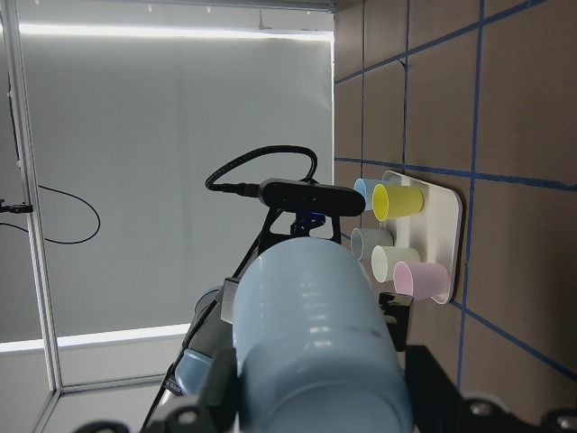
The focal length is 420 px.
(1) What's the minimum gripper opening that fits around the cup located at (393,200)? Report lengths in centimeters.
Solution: 6.3 cm
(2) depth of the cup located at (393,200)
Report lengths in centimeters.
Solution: 84.3 cm
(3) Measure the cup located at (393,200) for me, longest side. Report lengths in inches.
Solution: 4.1 in
